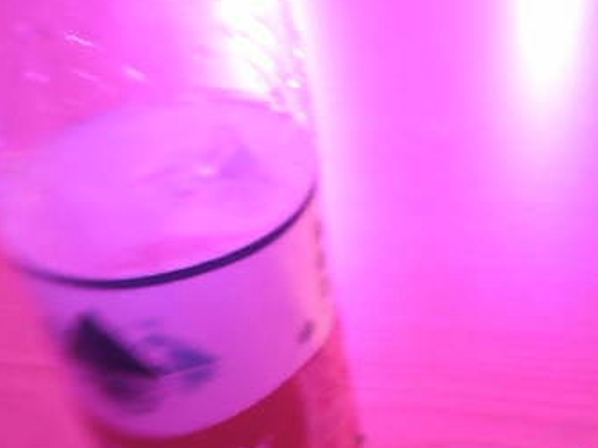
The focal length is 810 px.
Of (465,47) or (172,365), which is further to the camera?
(465,47)

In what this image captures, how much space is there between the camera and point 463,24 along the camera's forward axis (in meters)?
0.518

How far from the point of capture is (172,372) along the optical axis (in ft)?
0.505

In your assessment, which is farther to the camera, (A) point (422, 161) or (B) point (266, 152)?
(A) point (422, 161)

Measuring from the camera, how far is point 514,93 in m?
0.439

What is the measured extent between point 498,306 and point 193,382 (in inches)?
7.12

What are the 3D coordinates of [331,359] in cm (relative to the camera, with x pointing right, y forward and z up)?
(0.7, 17.8, -2.9)

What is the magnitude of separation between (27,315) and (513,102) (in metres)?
0.263

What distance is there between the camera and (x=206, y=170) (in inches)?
5.36

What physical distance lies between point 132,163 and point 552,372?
197 mm

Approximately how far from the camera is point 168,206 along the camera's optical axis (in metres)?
0.137

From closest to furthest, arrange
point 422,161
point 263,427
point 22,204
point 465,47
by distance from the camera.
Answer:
point 22,204 → point 263,427 → point 422,161 → point 465,47

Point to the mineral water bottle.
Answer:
(166, 279)

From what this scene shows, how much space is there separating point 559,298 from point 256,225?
199 mm

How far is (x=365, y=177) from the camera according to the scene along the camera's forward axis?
388mm

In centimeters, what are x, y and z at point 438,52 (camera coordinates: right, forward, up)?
(8.6, 49.0, 10.5)

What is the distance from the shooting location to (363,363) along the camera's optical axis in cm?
29.4

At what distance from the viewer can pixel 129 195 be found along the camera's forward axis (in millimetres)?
135
